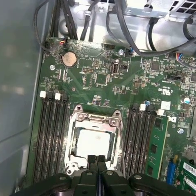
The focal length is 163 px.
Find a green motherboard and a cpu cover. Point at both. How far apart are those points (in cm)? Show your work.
Green motherboard: at (91, 81), depth ≈ 23.3 cm
Cpu cover: at (96, 118), depth ≈ 22.7 cm
Gap in the image plane ≈ 5.2 cm
Depth gap = 23.3 - 22.7 = 0.6 cm
Straight-line distance = √(gap in the image plane² + depth gap²) = √(5.2² + 0.6²) = 5.2 cm
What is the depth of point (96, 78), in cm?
23.3
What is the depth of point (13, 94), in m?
0.170
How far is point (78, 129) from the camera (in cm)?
23.0
